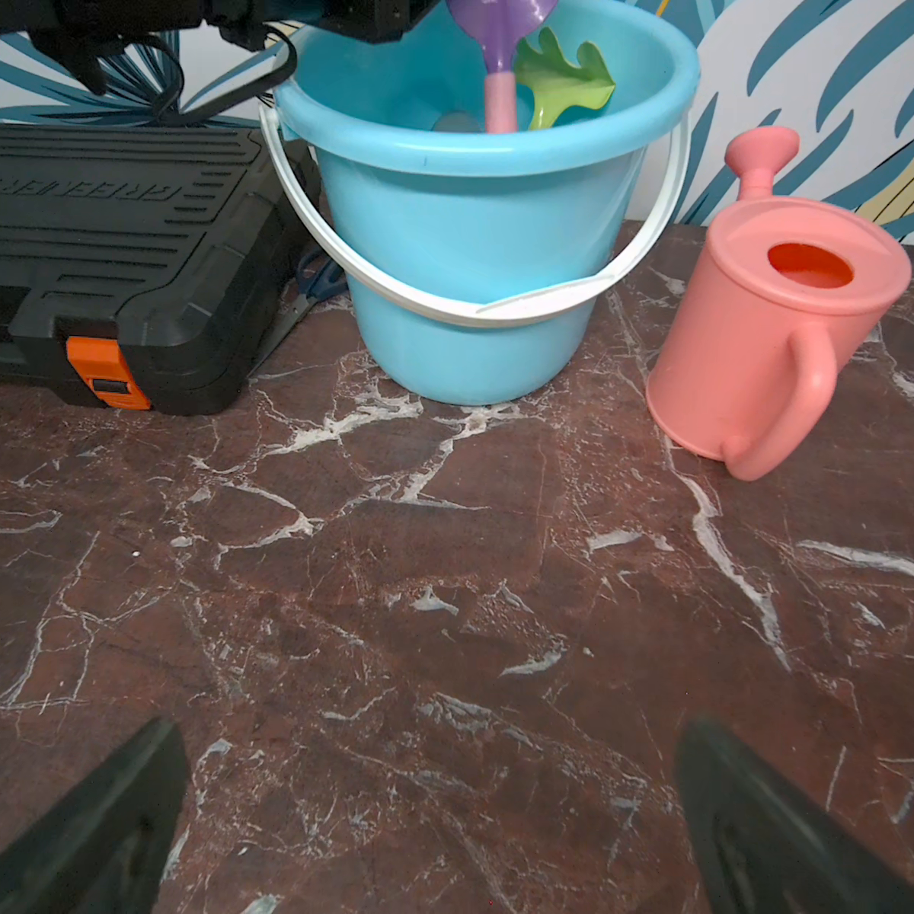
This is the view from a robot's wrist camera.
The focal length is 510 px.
1. Say how far the tool tip is from the blue bucket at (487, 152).
about 7.7 inches
2. tool tip to the green rake, distance please
about 14.3 inches
3. Estimate how far from the lens the pink watering can is.
about 10.2 inches
4. What left-right shift would put the TCP in line with the pink watering can?
right by 6.7 inches
5. What's the tool-frame vertical offset between the gripper's line and the pink watering can?
up by 1.1 inches
